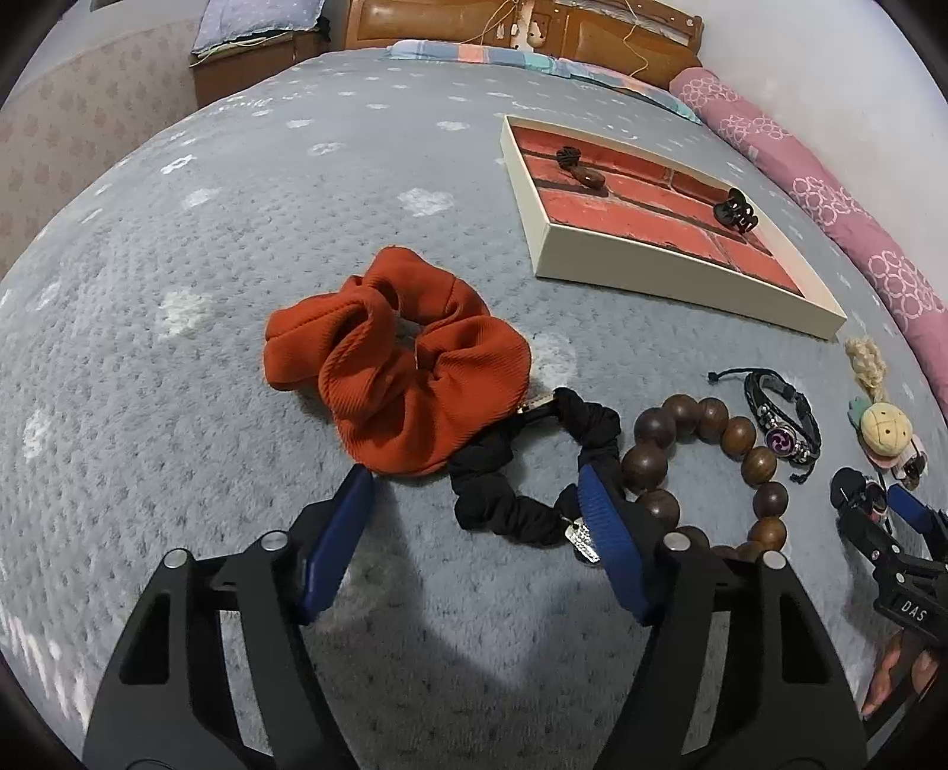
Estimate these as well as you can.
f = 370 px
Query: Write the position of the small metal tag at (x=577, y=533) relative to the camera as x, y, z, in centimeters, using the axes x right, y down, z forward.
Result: (3.5, 5.2, 11.2)
